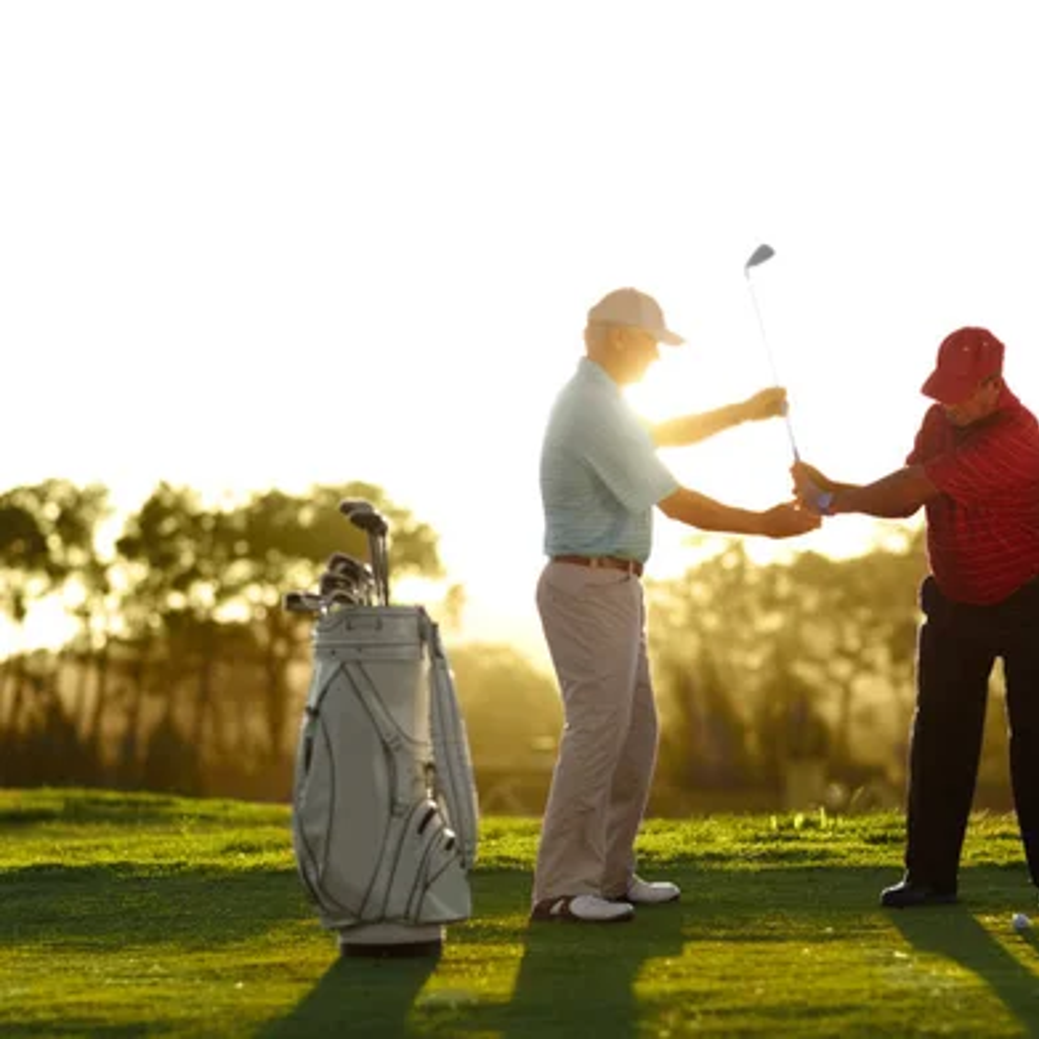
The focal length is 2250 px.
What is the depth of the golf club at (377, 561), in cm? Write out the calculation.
Opposite edges: (352, 499), (389, 605)
Real size ≈ 43.3 cm
Apparent size = √((389 − 352)² + (605 − 499)²) = 112 px
Depth = focal length × real size ÷ apparent size = 2250 × 43.3 ÷ 112 = 869.9 cm
